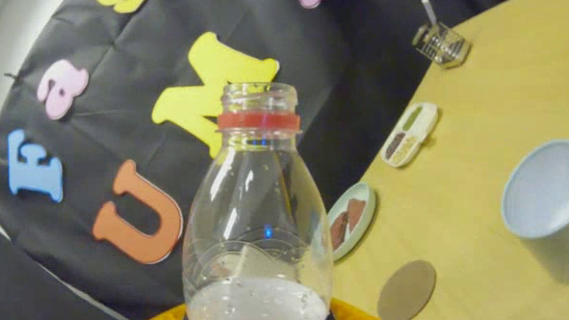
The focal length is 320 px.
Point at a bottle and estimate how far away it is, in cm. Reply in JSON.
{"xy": [257, 254], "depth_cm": 9.9}
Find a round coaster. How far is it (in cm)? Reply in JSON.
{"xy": [411, 283], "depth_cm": 37.5}
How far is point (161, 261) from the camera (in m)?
0.97
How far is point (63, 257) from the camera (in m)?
1.01
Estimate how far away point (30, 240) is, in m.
1.03
